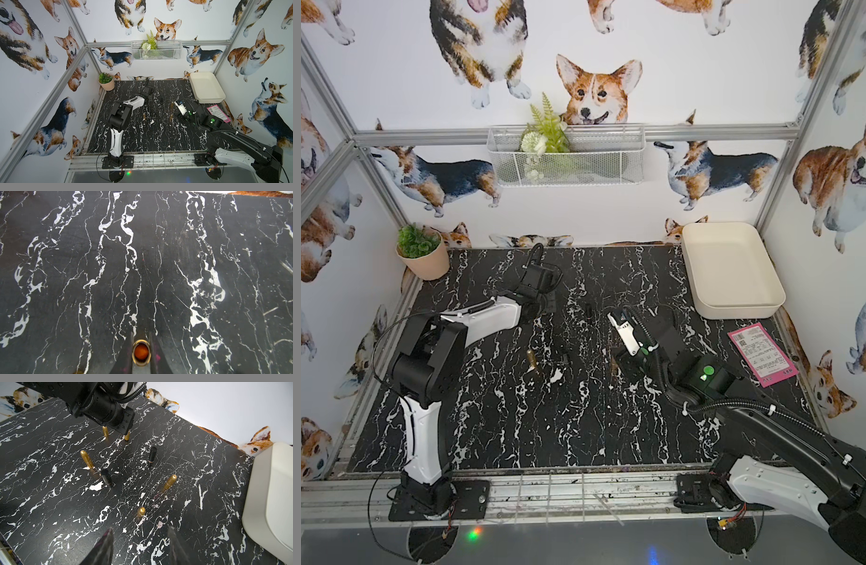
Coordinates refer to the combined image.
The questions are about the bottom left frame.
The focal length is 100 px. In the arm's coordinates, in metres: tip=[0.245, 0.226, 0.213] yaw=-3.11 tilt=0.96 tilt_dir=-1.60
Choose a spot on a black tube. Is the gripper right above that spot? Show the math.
Black tube: pixel (106, 477)
Going straight down, the gripper lands at: (135, 533)
Offset right in the picture ≈ -0.082 m
Offset up in the picture ≈ 0.119 m
Picture right, in the arm's axes = (cos(yaw), sin(yaw)) = (cos(-3.11), sin(-3.11)) = (-1.000, -0.032)
Picture up, in the arm's axes = (-sin(yaw), cos(yaw)) = (0.032, -1.000)
Move = offset right · picture right + offset up · picture up = -0.082 · (-1.000, -0.032) + 0.119 · (0.032, -1.000) = (0.086, -0.116) m
New position = tip + move = (0.245, 0.226) + (0.086, -0.116) = (0.331, 0.110) m
Length of the move = √(0.086² + (-0.116)²) = 0.144 m
Lined up (within 0.02 m)? 0.144 ≥ 0.02, so no
